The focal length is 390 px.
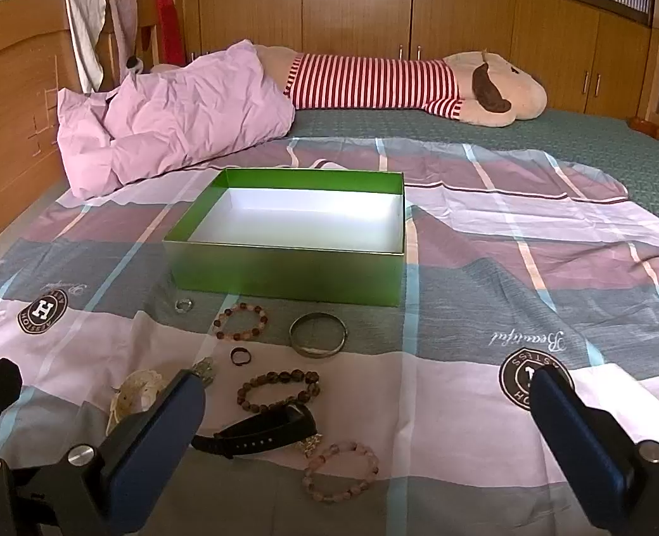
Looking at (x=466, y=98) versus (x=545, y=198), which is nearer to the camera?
(x=545, y=198)

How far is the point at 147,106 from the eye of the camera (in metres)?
0.728

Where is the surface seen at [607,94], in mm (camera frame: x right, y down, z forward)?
(1118, -715, 1177)

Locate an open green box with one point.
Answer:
(286, 272)

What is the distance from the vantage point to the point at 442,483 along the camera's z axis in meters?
0.258

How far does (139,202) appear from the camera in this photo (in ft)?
2.146

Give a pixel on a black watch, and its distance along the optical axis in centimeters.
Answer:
(261,434), 28.0 centimeters

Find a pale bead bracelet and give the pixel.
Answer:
[341, 472]

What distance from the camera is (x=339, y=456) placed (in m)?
0.286

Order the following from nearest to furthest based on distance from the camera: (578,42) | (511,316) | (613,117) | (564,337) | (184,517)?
1. (184,517)
2. (564,337)
3. (511,316)
4. (578,42)
5. (613,117)

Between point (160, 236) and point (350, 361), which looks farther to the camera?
point (160, 236)

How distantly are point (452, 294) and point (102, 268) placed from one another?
0.476 m

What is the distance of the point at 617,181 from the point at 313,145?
0.686 m

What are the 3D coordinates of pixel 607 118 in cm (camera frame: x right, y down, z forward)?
(111.8, -61.2, 120.2)

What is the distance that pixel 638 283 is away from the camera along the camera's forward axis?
1.375 ft

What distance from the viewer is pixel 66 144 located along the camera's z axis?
0.650 metres

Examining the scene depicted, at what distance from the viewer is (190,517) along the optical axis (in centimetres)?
24.0

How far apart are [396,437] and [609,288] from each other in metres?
0.355

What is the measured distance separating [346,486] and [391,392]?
99 mm

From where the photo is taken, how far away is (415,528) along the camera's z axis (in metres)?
0.232
